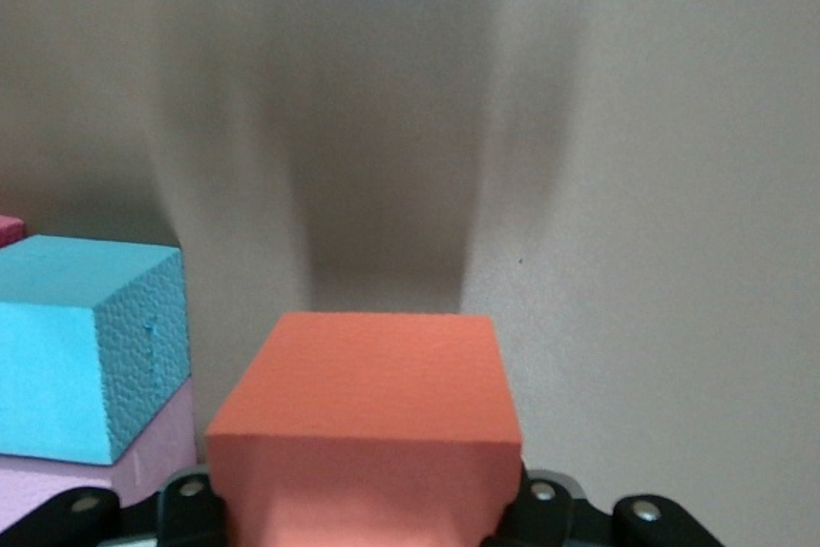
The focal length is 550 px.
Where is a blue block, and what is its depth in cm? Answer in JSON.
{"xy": [73, 328], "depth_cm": 16.6}
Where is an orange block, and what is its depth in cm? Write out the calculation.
Position in the image: (363, 442)
Opposite edges: (208, 448), (520, 448)
Apparent size = 520 - 208 = 312 px
True size ≈ 5.8 cm
Depth = focal length * true size / apparent size = 550 * 5.8 / 312 = 10.2 cm
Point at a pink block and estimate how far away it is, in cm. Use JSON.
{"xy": [0, 487], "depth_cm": 18.4}
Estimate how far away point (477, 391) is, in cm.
11.5
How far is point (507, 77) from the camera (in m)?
0.191
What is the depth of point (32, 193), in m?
0.215
